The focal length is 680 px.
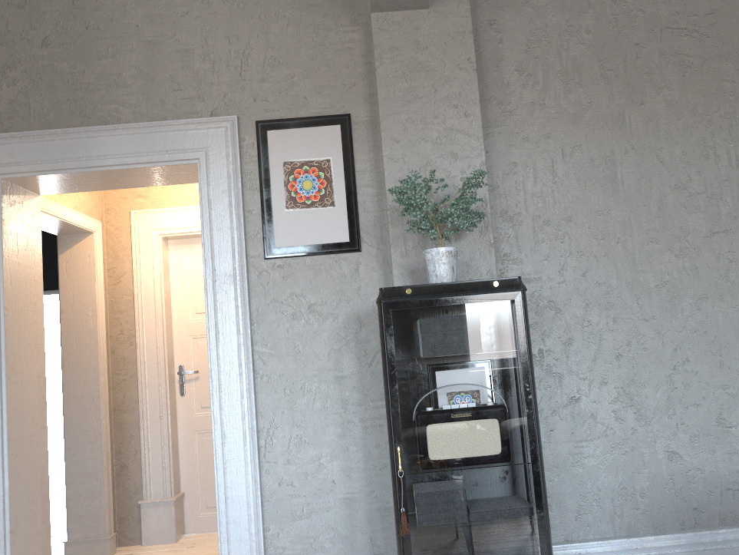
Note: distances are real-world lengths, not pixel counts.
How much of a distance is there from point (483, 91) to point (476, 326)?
1323 millimetres

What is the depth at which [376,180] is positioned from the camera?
10.7 ft

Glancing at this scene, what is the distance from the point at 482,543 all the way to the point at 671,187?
1.90 metres

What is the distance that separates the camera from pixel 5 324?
3.27 metres

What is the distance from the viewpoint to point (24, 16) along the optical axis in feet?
11.2

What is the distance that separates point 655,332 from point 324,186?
1.71 metres

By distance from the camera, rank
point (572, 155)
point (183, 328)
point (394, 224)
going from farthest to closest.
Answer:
point (183, 328), point (572, 155), point (394, 224)

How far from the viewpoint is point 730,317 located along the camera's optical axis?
3144mm

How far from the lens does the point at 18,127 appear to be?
3.35 meters

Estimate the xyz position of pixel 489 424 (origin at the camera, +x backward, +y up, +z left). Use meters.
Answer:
(-2.53, -0.55, -0.45)

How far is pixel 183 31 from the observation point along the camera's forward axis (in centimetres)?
337

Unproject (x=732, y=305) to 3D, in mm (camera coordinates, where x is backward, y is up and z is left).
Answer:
(-3150, -135, -1724)

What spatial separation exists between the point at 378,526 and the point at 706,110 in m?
2.53

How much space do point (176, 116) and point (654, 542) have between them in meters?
2.98

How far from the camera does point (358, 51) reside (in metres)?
3.33

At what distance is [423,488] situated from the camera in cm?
251

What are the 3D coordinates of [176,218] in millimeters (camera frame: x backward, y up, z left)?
(-5115, 438, 1425)

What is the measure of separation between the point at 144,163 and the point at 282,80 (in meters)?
0.77

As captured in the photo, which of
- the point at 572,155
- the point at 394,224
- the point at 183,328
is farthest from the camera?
the point at 183,328

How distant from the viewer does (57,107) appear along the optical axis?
335cm

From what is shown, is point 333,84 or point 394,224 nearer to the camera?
point 394,224

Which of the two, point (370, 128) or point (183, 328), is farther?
point (183, 328)

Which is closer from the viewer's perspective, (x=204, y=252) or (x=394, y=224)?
(x=394, y=224)
